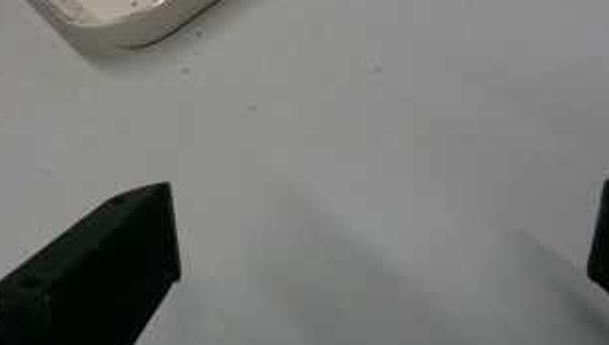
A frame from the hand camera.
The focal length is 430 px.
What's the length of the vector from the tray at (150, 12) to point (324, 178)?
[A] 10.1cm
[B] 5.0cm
[A] 10.1cm
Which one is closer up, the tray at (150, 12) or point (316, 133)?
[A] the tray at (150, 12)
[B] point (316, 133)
[B] point (316, 133)
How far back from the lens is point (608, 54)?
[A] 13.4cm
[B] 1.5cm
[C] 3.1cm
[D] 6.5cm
[A] 13.4cm
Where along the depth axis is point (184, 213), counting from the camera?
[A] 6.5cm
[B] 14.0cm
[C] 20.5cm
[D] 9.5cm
[B] 14.0cm
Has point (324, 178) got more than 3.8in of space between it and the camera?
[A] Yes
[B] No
[A] Yes
